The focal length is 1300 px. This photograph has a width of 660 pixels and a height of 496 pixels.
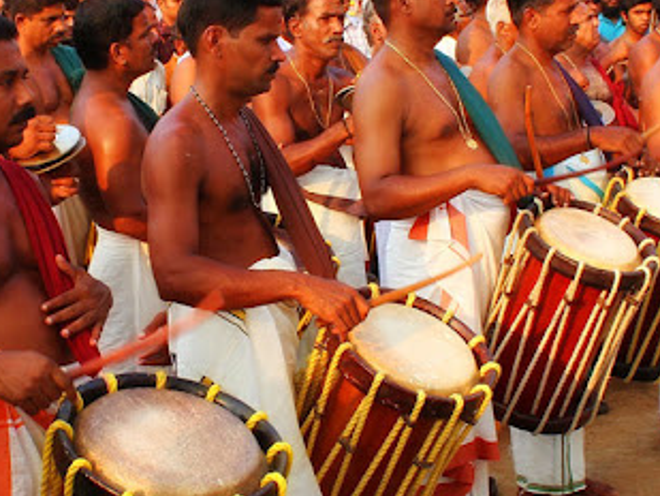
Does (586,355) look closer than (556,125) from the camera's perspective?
Yes

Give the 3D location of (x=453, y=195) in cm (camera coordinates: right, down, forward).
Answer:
(45, -19, 472)

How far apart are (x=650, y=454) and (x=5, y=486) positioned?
169 inches

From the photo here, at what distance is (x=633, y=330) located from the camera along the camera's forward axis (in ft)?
18.5

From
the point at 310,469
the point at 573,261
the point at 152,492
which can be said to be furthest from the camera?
the point at 573,261

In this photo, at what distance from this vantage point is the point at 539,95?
5.87 meters

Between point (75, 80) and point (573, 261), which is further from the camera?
point (75, 80)

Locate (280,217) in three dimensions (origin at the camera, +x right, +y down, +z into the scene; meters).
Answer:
(-0.17, -0.10, 4.36)

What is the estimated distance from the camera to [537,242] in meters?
4.70

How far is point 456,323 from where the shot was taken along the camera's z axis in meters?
4.05

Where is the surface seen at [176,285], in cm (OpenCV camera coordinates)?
(-44, 11, 367)

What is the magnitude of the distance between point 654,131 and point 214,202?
290cm

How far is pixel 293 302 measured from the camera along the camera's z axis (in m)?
3.95

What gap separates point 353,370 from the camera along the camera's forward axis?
3.63m

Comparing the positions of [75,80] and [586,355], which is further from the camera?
[75,80]

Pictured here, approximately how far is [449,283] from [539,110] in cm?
135

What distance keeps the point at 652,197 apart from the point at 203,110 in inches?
94.1

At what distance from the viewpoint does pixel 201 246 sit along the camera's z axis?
12.8 feet

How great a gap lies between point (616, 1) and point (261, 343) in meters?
9.35

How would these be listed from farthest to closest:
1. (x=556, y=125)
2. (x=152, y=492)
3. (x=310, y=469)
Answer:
(x=556, y=125), (x=310, y=469), (x=152, y=492)

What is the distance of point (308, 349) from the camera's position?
405 centimetres

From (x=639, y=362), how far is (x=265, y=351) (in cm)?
254

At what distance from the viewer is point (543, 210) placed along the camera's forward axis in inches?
194
